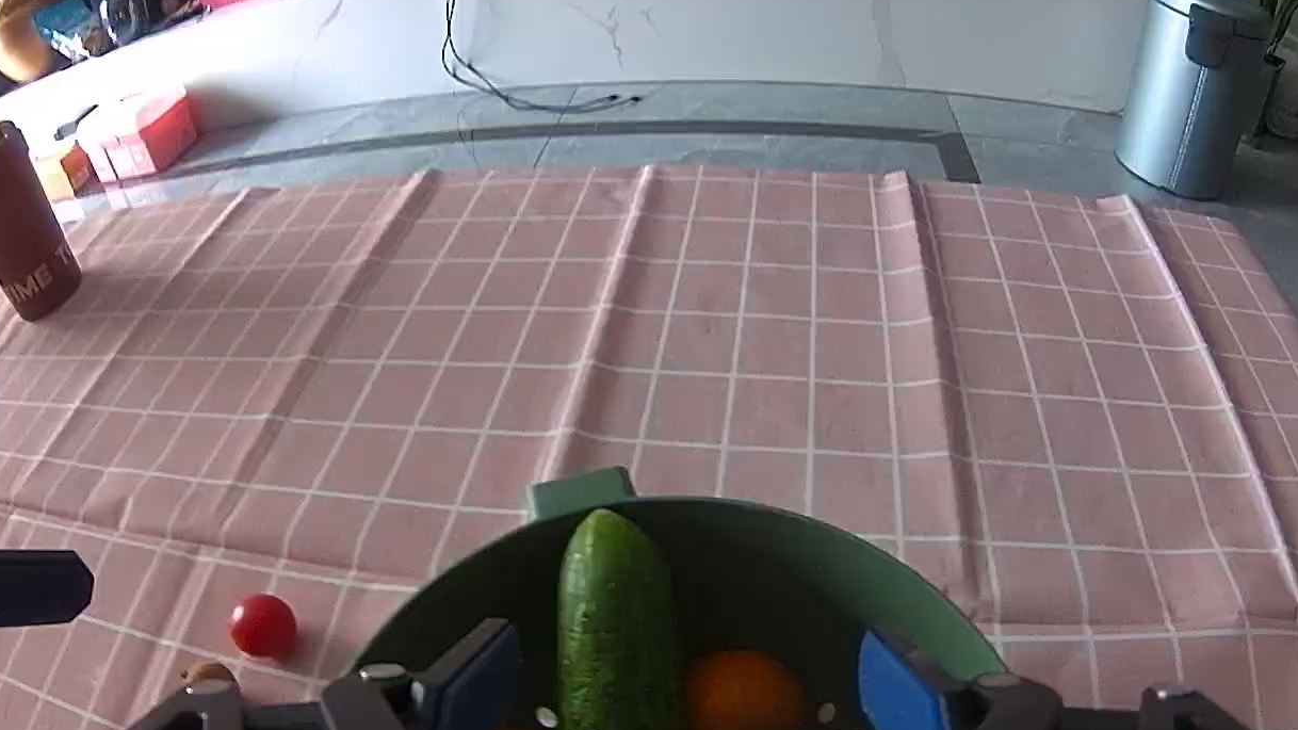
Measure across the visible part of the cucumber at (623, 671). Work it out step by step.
Physical size ≈ 3.6 cm
Opposite edges: (558, 674), (681, 669)
Apparent size = sqrt((681 - 558)^2 + (674 - 669)^2) = 123 px
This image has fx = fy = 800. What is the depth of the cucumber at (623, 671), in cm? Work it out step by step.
Distance from the camera = focal length * physical size / apparent size = 800 * 3.6 / 123 = 23.4 cm
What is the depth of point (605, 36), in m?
1.543
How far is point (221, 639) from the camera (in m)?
0.306
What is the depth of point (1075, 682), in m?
0.277
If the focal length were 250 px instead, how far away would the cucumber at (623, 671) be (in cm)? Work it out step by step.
Distance from the camera = focal length * physical size / apparent size = 250 * 3.6 / 123 = 7.3 cm
